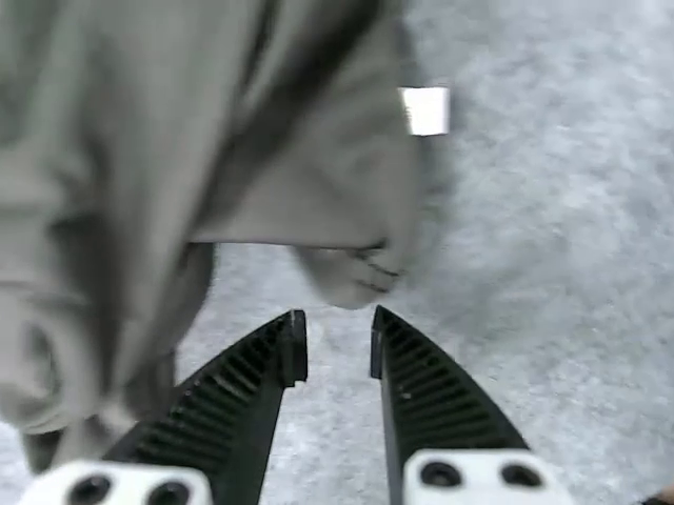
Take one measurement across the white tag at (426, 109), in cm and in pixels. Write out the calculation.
Real span ~ 1.7 cm
Edge pixels: (425, 85), (428, 136)
Span in pixels = sqrt((428 - 425)**2 + (136 - 85)**2) = 51 px
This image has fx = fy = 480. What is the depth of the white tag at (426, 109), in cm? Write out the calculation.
Distance from the camera = focal length * real span / span in pixels = 480 * 1.7 / 51 = 16.0 cm
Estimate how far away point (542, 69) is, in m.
0.159
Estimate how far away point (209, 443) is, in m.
0.083
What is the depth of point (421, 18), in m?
0.157
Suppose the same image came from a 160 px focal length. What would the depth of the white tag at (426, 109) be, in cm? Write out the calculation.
Distance from the camera = focal length * real span / span in pixels = 160 * 1.7 / 51 = 5.3 cm
